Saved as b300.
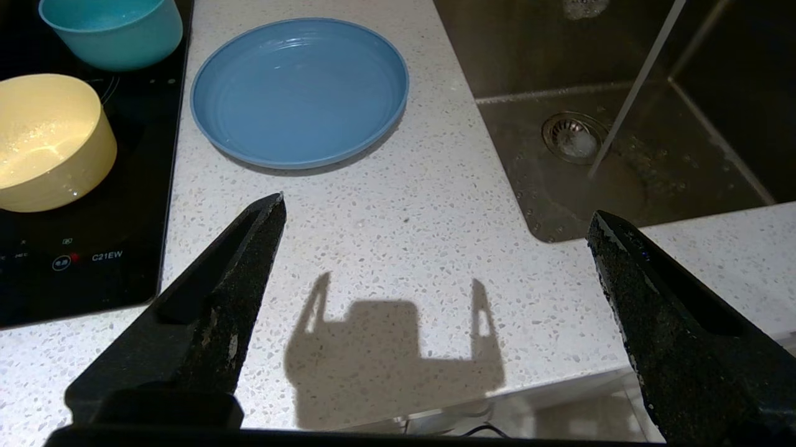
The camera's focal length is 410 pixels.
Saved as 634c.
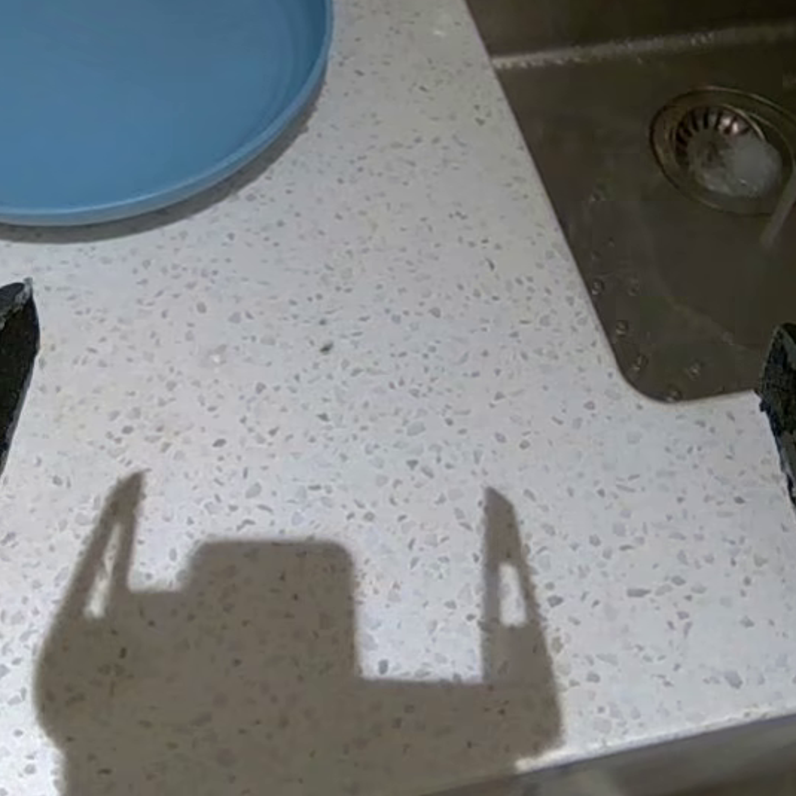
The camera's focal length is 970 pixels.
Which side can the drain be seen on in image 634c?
Right.

